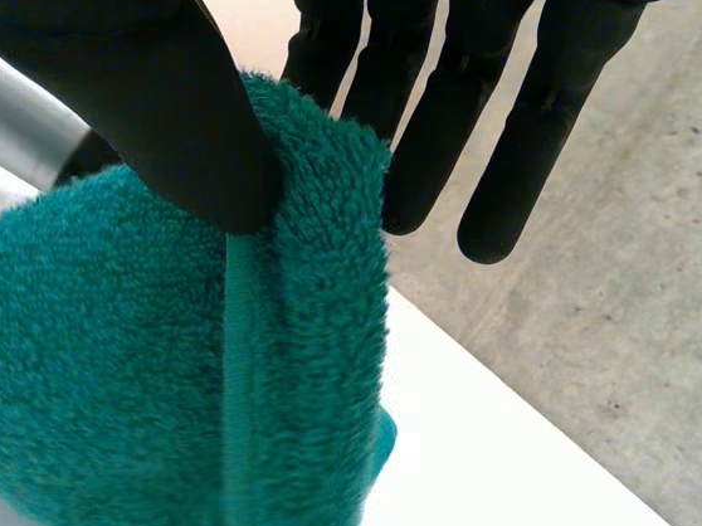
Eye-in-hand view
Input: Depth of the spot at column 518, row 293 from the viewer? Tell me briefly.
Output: Somewhere near 75.4 centimeters.
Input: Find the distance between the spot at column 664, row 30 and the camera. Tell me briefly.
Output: Looks like 65.5 centimeters.
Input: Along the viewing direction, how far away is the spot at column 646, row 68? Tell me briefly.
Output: Looks like 66.7 centimeters.
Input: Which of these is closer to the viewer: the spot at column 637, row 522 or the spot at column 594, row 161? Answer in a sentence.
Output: The spot at column 637, row 522 sits closer.
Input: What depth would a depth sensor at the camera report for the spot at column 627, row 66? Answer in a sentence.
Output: It's roughly 68.0 centimeters from the lens.
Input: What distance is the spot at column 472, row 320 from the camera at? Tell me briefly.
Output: Looks like 79.4 centimeters.
